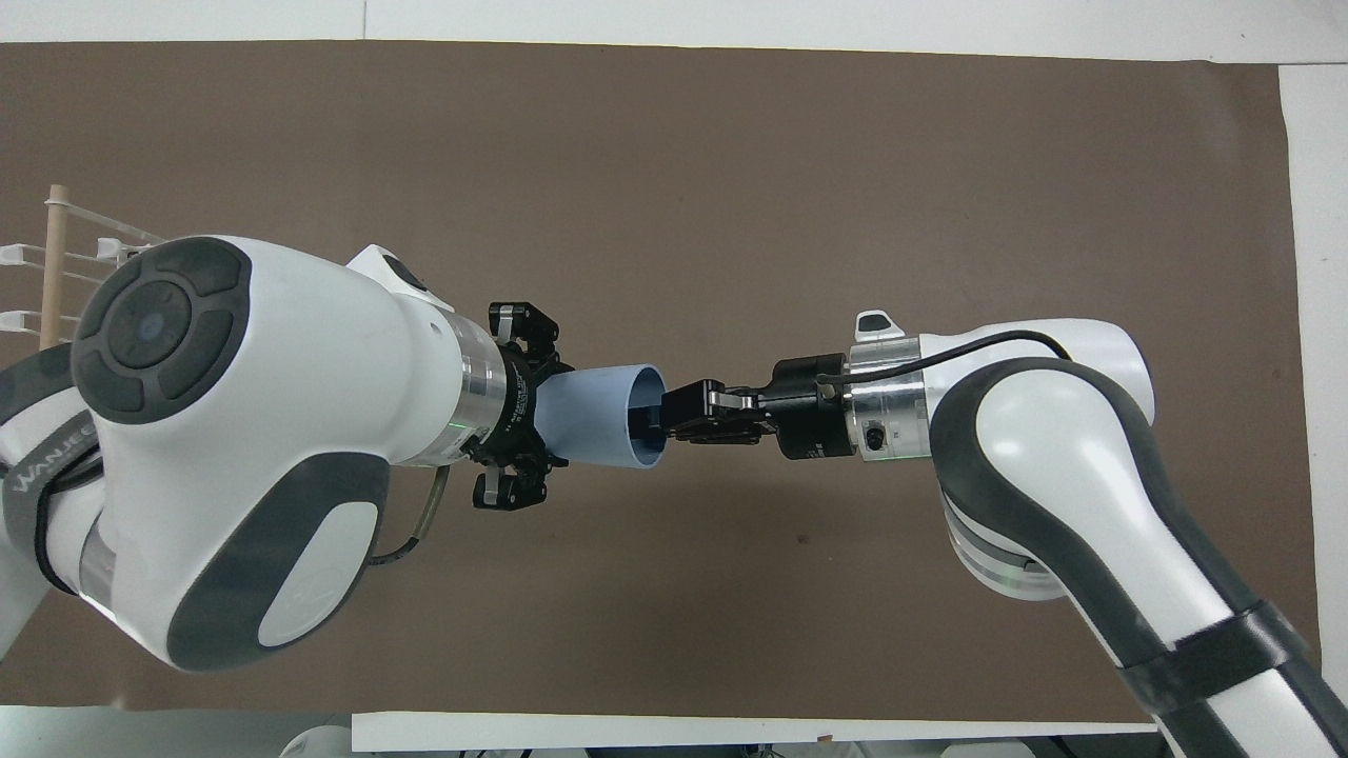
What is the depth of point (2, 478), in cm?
28.7
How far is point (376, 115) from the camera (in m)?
0.875
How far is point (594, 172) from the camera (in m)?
0.881
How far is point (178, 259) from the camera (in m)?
0.251
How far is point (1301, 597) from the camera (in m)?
0.835
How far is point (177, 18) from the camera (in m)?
0.890
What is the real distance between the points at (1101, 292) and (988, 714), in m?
0.512
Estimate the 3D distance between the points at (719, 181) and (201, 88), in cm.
64.6
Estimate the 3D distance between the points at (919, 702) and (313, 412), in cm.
77.3
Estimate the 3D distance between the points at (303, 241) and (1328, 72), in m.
1.270
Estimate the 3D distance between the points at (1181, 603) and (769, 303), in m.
0.596
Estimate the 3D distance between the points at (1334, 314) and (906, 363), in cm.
74.6
